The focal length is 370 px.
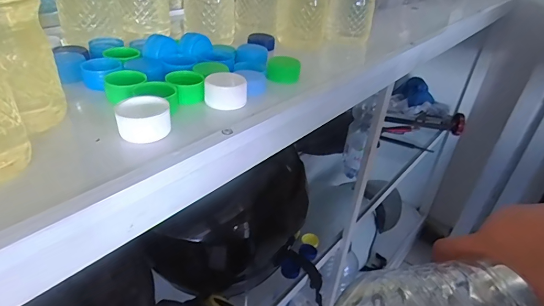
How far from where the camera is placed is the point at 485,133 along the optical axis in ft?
3.521

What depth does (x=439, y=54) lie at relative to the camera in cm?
104.3

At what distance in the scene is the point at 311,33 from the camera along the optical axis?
0.431m

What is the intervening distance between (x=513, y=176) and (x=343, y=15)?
909mm

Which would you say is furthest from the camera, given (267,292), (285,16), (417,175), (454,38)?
(417,175)

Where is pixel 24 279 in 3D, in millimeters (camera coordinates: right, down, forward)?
(-116, 59, 175)

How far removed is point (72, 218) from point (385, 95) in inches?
17.89

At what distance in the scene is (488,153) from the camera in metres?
1.096

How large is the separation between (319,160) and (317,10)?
731mm

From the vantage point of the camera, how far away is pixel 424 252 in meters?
1.376

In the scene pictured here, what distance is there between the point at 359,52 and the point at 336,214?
0.735 m

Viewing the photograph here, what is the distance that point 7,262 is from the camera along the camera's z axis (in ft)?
0.556

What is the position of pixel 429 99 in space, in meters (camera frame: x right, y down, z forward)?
(0.478, -0.161, 1.135)

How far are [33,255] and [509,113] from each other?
1.113 meters

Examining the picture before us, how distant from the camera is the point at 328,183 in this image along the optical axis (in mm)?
1134

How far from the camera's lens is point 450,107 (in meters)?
1.108

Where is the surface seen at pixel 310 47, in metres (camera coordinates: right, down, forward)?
(0.045, -0.124, 0.439)

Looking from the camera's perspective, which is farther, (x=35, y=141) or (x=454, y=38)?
(x=454, y=38)

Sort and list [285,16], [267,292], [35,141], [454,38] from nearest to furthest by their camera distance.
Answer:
[35,141] → [285,16] → [267,292] → [454,38]

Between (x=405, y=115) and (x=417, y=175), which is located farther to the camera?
(x=417, y=175)

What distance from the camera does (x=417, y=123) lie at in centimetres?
108.1

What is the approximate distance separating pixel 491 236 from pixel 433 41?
899mm
